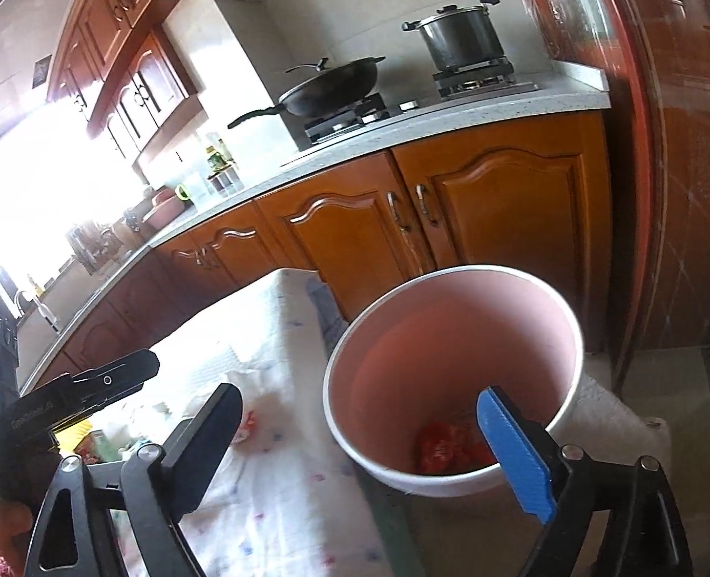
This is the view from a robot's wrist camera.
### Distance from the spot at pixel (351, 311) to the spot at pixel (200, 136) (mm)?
Approximately 1350 mm

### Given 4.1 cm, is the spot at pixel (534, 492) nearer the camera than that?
No

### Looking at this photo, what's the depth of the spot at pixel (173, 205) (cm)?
Approximately 173.5 cm

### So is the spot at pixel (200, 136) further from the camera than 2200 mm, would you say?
No

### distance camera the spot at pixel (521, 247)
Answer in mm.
Approximately 647 mm

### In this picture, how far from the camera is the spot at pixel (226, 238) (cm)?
Approximately 106.5 cm

